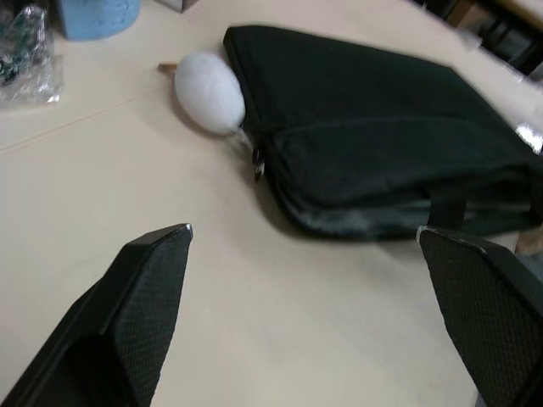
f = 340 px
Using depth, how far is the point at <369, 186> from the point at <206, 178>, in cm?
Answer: About 13.6 centimeters.
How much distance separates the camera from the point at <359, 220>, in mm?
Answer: About 271 millimeters.
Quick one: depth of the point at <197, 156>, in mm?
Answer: About 297 millimeters.
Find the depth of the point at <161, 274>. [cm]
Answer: About 7.7 centimeters.
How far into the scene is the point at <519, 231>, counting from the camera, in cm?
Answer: About 35.5 centimeters.
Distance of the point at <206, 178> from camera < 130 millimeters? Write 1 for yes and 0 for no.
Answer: 0
